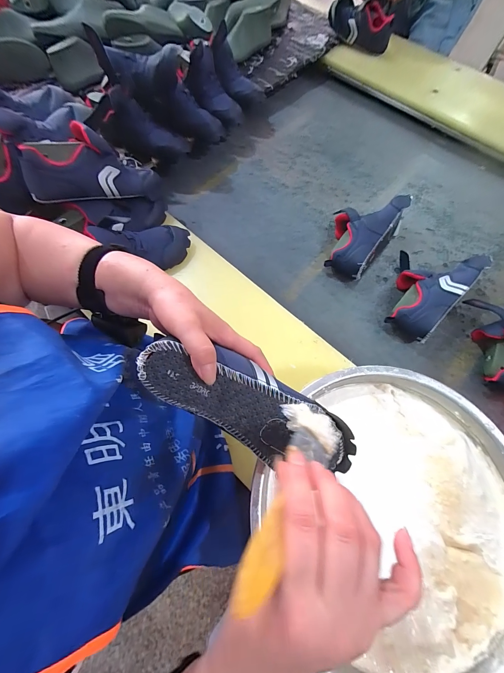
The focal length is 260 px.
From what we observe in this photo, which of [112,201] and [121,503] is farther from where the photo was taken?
[112,201]

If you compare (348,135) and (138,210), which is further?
(348,135)

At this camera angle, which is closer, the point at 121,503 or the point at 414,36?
the point at 121,503

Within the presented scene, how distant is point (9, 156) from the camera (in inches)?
16.04

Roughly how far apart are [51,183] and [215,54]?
54.4 centimetres

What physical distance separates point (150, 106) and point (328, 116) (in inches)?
20.19

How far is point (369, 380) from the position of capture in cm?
37.4

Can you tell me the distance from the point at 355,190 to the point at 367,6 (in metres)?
0.518

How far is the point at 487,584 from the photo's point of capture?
305mm

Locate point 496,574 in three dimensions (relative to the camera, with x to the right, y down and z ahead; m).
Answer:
(0.291, 0.283, 0.308)

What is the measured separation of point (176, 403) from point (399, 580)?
0.207 meters

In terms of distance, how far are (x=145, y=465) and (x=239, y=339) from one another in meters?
0.158

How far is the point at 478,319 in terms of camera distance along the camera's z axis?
54.3 cm

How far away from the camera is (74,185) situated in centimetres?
42.6

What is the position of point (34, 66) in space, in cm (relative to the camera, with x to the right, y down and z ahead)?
(-60.3, -74.6, 72.2)

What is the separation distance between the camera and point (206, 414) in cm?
25.7

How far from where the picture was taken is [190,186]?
67.3cm

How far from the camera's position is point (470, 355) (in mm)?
516

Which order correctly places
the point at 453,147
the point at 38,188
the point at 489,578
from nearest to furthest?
the point at 489,578
the point at 38,188
the point at 453,147

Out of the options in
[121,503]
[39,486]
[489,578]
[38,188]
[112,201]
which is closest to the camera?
[39,486]

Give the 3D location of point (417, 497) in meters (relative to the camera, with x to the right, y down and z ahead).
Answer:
(0.216, 0.210, 0.338)

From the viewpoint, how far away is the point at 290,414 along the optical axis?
0.823 ft

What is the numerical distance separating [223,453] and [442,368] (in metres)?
0.451
